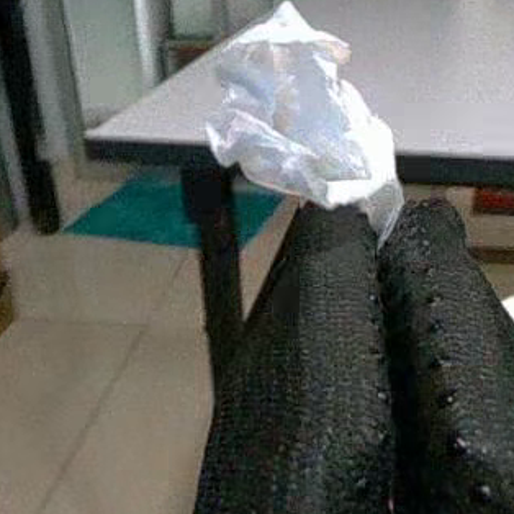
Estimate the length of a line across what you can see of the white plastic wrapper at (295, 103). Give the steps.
Real size ≈ 2.8 cm
Edge pixels: (218, 67), (394, 150)
Apparent size = √((394 - 218)² + (150 - 67)²) = 195 px
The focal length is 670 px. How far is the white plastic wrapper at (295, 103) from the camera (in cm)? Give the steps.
Depth = focal length · real size / apparent size = 670 · 2.8 / 195 = 9.6 cm
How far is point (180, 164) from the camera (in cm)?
44.5
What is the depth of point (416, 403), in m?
0.061
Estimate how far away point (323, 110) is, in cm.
8.9
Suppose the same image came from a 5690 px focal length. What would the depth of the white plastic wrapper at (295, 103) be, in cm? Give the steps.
Depth = focal length · real size / apparent size = 5690 · 2.8 / 195 = 81.7 cm
